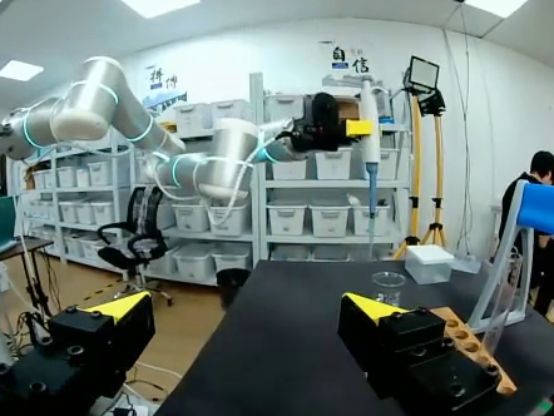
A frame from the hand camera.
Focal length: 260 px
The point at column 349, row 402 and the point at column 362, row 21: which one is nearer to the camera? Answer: the point at column 349, row 402
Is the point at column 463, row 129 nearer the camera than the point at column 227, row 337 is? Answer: nope
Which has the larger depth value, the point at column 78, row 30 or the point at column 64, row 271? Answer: the point at column 64, row 271
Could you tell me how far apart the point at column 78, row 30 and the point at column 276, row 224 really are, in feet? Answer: 9.5 feet
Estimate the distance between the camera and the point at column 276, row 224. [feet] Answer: 6.6 feet
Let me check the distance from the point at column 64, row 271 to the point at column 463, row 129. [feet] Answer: 15.1 feet
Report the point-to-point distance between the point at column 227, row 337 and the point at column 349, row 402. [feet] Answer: 0.8 feet
